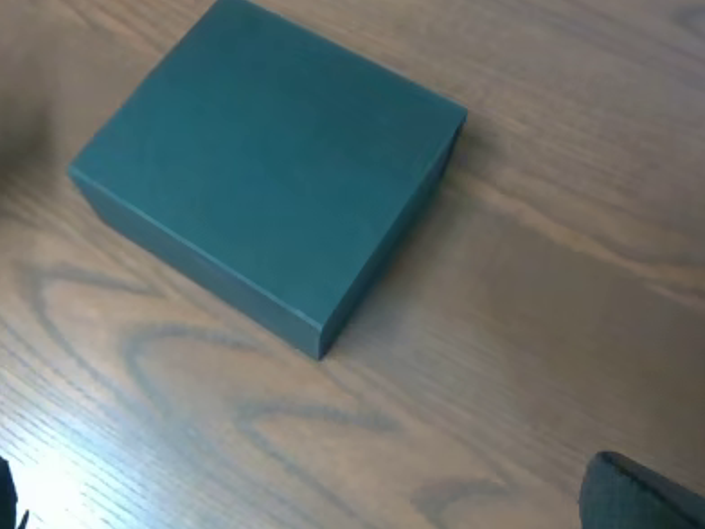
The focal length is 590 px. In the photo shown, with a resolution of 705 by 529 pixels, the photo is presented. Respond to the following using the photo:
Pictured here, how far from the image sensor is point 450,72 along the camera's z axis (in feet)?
1.679

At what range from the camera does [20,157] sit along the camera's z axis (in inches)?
18.10

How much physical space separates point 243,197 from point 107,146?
0.100 meters

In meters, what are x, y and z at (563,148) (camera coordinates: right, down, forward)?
(0.167, -0.092, 0.488)

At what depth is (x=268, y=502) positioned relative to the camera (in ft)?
1.225

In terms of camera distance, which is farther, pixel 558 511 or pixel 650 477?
pixel 558 511

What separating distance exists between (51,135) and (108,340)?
0.191 metres

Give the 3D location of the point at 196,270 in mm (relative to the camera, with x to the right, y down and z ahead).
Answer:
(-107, 4, 392)

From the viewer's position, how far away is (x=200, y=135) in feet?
1.241

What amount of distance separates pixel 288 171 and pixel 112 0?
302 mm

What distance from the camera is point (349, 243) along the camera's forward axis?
1.168ft

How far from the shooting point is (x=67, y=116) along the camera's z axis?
47.7 cm

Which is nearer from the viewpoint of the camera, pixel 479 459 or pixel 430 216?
pixel 479 459

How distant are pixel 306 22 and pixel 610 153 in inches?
10.98

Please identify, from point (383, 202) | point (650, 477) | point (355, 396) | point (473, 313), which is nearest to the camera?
point (650, 477)

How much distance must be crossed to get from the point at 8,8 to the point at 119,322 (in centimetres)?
33.7

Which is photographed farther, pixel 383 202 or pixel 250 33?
pixel 250 33

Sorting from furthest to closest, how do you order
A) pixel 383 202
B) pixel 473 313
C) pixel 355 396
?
pixel 473 313
pixel 355 396
pixel 383 202

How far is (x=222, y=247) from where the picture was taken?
35.0 cm

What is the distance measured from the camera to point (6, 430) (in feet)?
1.241

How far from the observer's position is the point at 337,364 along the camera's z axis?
1.348 ft

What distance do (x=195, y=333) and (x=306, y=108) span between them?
17.6 cm

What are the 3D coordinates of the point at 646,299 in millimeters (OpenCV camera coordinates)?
(210, 26, 442)
